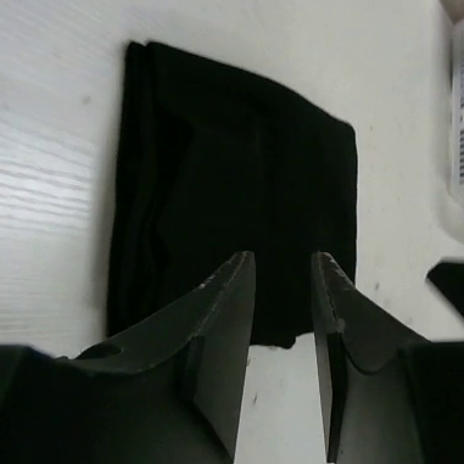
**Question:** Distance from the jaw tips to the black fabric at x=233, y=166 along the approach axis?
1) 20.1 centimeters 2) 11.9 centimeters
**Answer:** 2

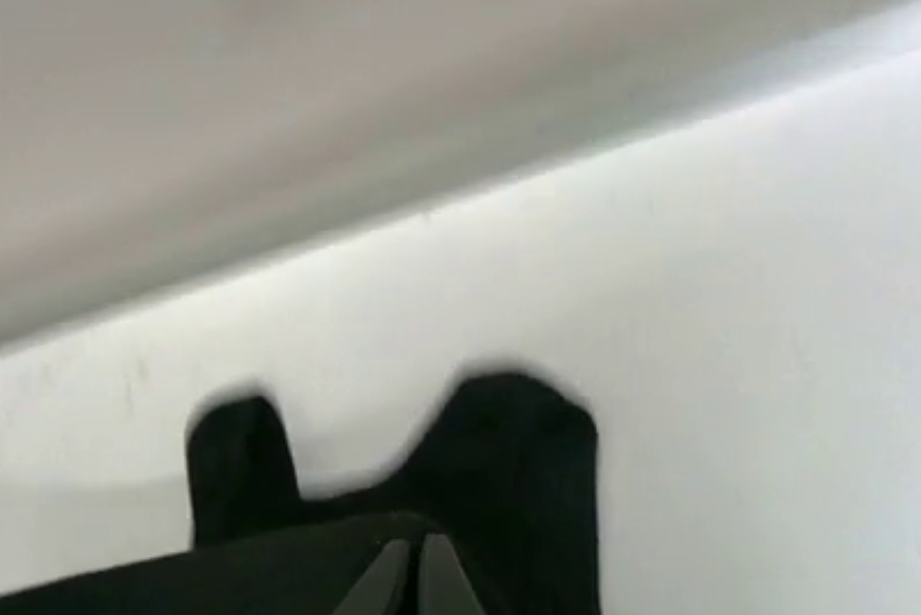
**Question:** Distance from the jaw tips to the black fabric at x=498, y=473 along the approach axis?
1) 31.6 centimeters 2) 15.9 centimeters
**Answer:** 2

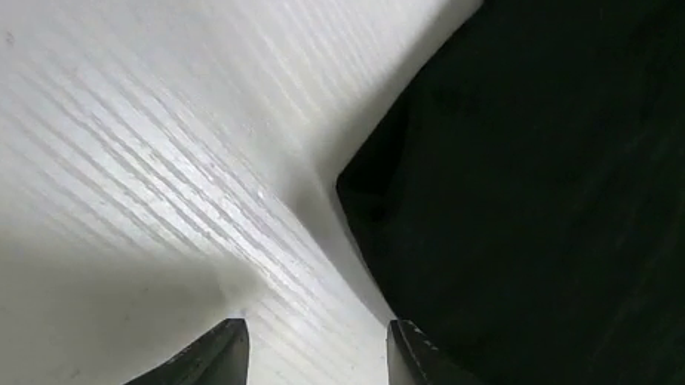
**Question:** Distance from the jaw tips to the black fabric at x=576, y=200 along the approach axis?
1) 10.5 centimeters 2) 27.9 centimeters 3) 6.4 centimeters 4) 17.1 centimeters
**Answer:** 1

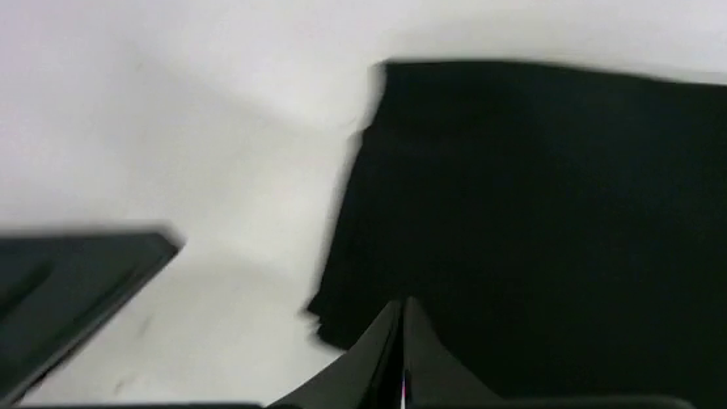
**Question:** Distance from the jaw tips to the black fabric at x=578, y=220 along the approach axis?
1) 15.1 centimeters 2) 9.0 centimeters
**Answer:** 2

